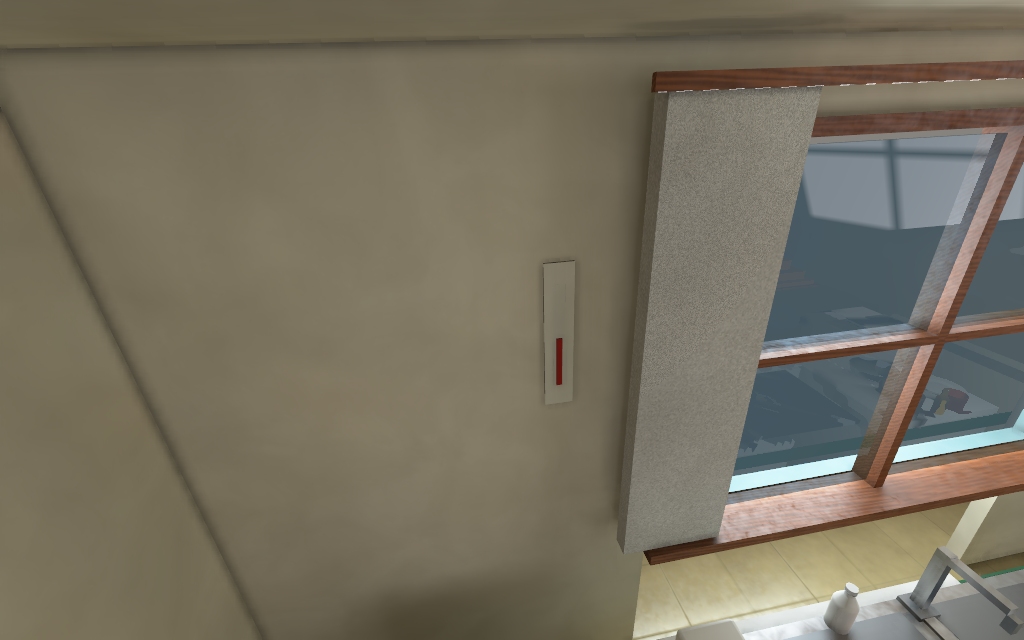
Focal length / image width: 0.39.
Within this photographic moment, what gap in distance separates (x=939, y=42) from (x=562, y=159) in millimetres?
1157

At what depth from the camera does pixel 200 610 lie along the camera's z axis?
4.549ft

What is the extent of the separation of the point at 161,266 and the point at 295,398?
50.9 centimetres

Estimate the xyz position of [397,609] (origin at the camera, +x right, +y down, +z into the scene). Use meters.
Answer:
(-0.496, 1.255, 1.813)

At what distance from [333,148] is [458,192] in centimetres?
33.0

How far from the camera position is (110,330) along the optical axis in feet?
3.773

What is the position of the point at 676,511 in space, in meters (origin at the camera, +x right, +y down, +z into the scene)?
(0.617, 0.718, 1.569)

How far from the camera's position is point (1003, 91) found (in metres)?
1.310

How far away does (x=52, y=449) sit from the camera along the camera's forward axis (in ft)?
3.129

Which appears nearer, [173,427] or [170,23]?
[170,23]

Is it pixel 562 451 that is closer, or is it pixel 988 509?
pixel 562 451

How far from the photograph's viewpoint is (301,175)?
3.529ft

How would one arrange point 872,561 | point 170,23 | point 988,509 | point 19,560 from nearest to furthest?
point 170,23
point 19,560
point 988,509
point 872,561

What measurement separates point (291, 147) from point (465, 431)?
3.335ft

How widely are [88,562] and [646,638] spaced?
2.396 m

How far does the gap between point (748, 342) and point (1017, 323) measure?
123.2 centimetres

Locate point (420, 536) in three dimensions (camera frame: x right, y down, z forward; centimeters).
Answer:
(-36.3, 86.0, 166.1)

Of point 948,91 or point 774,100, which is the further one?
point 948,91

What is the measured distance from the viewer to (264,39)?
0.916 m

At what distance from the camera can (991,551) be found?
249.6cm

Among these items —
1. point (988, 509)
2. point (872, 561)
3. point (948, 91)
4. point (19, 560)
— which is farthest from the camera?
point (872, 561)

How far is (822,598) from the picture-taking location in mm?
2373

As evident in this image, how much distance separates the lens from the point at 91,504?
3.397 feet
